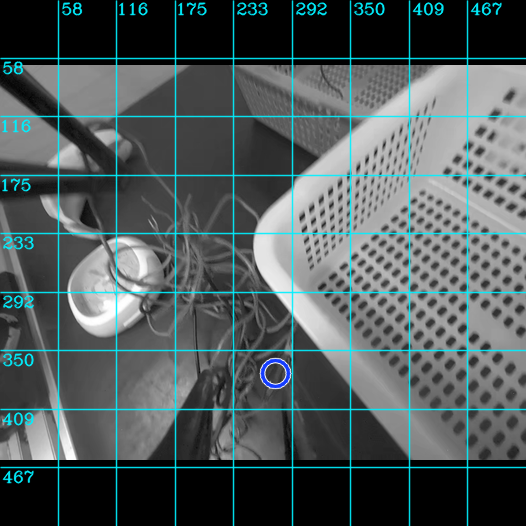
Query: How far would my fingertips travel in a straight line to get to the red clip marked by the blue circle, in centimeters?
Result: From the fingertips, the distance to the red clip marked by the blue circle comes to 13.0 cm.
